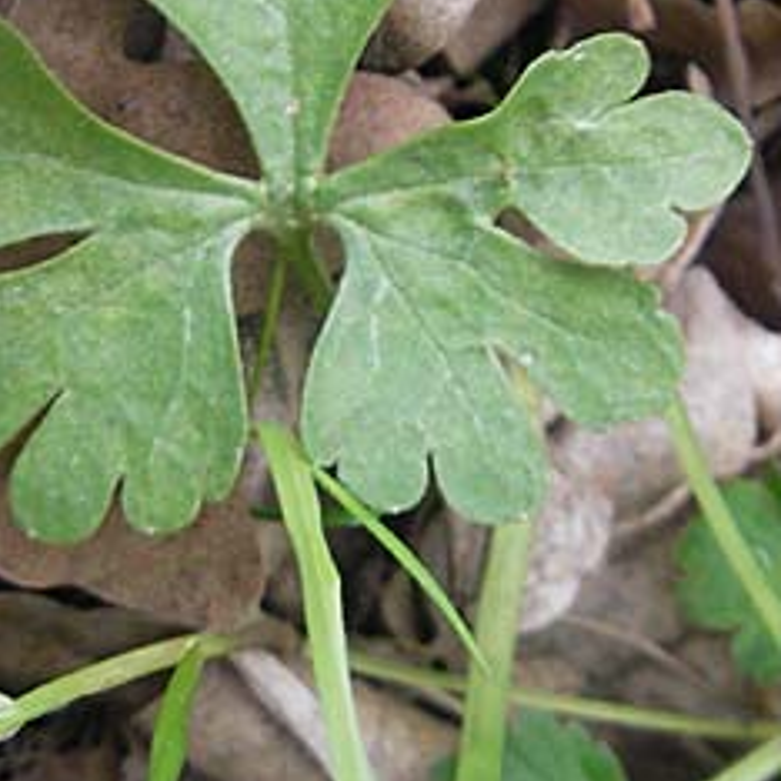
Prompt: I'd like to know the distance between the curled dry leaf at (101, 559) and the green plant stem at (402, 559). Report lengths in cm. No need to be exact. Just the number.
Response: 2

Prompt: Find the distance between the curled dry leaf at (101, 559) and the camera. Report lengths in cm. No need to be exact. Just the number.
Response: 19

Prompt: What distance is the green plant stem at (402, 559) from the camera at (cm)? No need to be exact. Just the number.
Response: 18

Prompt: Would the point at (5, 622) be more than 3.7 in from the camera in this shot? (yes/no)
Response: yes

